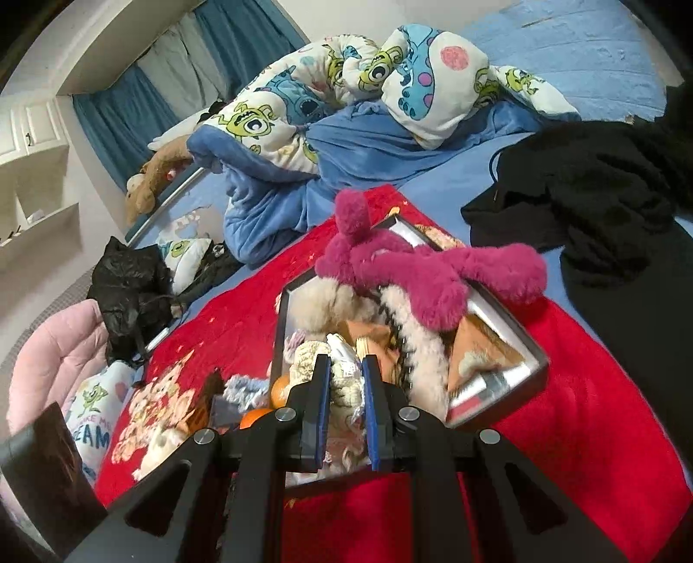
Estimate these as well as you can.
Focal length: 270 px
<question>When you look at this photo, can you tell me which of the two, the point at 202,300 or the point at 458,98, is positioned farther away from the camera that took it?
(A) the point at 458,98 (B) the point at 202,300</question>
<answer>B</answer>
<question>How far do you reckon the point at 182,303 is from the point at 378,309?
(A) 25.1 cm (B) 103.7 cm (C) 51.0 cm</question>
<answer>B</answer>
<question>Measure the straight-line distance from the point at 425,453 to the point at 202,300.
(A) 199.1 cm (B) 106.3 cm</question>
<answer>B</answer>
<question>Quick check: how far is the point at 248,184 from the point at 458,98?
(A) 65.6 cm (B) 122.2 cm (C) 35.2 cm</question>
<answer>A</answer>
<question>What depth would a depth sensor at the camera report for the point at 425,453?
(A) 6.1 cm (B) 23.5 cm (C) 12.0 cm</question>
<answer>A</answer>
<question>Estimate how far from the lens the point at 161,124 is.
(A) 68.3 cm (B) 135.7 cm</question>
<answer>B</answer>
